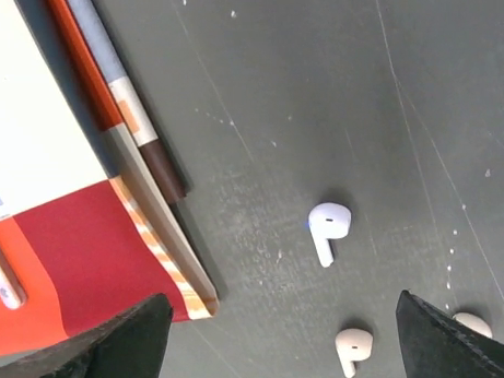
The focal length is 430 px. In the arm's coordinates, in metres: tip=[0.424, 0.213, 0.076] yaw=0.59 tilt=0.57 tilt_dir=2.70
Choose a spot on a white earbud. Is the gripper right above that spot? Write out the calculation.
White earbud: at (329, 219)
Spot straight below the gripper: (319, 247)
Offset right in the image: about 0.006 m
Offset up in the image: about 0.016 m
Image right, in the arm's axes = (cos(yaw), sin(yaw)) = (cos(0.59), sin(0.59)) = (0.831, 0.556)
Image up, in the arm's axes = (-sin(yaw), cos(yaw)) = (-0.556, 0.831)
Move = offset right * image right + offset up * image up = 0.006 * (0.831, 0.556) + 0.016 * (-0.556, 0.831) = (-0.004, 0.017) m
New position = tip + move = (0.424, 0.213) + (-0.004, 0.017) = (0.420, 0.230) m
Length of the move = sqrt((-0.004)^2 + 0.017^2) = 0.017 m
Lined up (within 0.02 m)? 0.017 < 0.02, so yes
